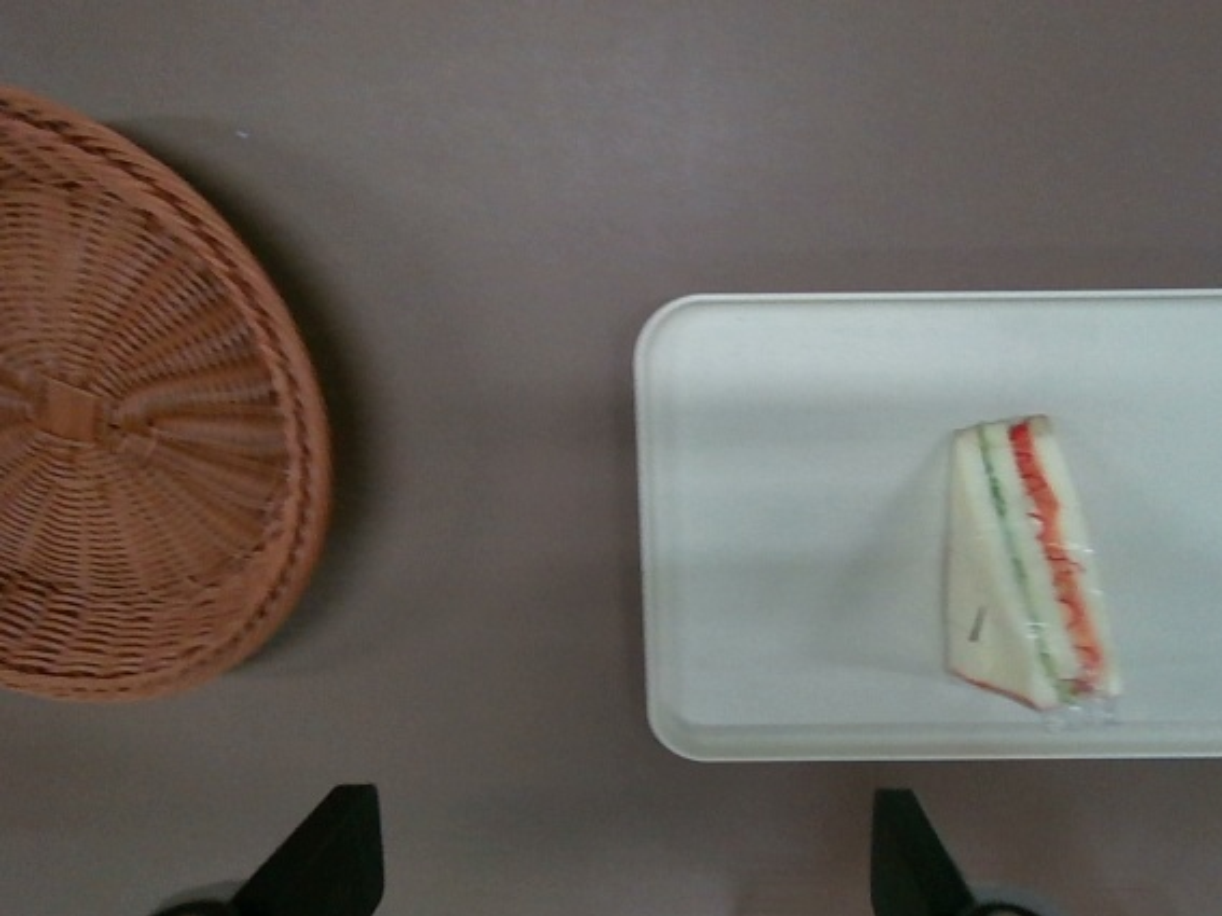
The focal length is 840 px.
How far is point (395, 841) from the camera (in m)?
0.531
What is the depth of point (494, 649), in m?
0.485
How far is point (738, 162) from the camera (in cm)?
39.7
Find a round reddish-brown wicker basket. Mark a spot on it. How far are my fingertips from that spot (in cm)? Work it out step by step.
Where the fingertips would meet: at (633, 796), depth ~ 16.3 cm
Round reddish-brown wicker basket: at (164, 440), depth ~ 43.3 cm
Forward = object depth - fingertip depth = 43.3 - 16.3 = 27.0 cm
Right of the fingertips ~ -26.5 cm
Down from the fingertips ~ -9.8 cm
Total distance = sqrt(forward**2 + right**2 + down**2) = sqrt(27.0**2 + (-26.5)**2 + (-9.8)**2) = 39.1 cm
